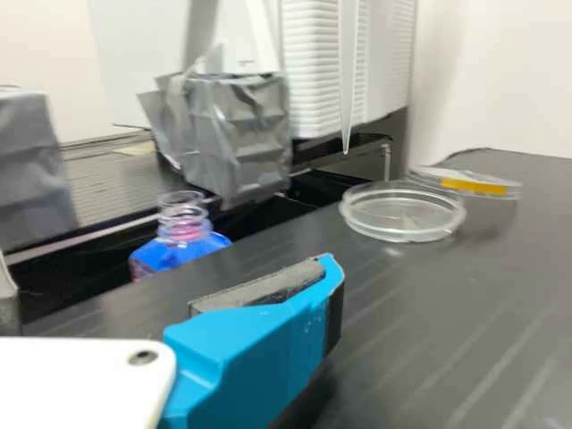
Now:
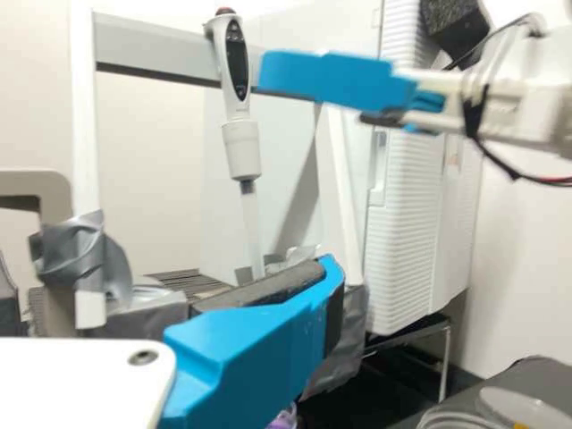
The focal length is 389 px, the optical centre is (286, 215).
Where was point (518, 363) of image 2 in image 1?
[455, 155]
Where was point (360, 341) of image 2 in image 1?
[286, 146]
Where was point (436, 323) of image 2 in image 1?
[373, 140]
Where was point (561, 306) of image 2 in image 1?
[500, 102]
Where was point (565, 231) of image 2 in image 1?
[507, 16]
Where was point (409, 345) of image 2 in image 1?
[352, 176]
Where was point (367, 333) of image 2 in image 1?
[294, 141]
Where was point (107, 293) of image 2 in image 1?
out of view
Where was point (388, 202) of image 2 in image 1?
out of view
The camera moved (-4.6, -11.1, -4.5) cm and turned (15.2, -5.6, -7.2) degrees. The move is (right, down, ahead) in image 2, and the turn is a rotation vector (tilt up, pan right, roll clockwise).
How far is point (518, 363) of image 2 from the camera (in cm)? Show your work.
In image 1: (455, 155)
Lens distortion: small
Without the rotation = (455, 155) rotated by (-15.2, 5.6, 7.2) degrees = (503, 284)
Disparity in y = 284 − 363 = -79 px
Pixels from centre = 284 − 215 = 69 px
Depth = (focal length × move down − pixels from centre × move ahead) / disparity = (389 × (-11.1) − 69 × (-4.5)) / (-79) = (-4317.9 − (-310.5)) / (-79) = -4007.4 / (-79) = 50.7 cm
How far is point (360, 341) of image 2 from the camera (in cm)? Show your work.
In image 1: (286, 146)
Lens distortion: small
Without the rotation = (286, 146) rotated by (-15.2, 5.6, 7.2) degrees = (326, 253)
Disparity in y = 253 − 341 = -88 px
Pixels from centre = 253 − 215 = 38 px
Depth = (focal length × move down − pixels from centre × move ahead) / disparity = (389 × (-11.1) − 38 × (-4.5)) / (-88) = (-4317.9 − (-171)) / (-88) = -4146.9 / (-88) = 47.1 cm
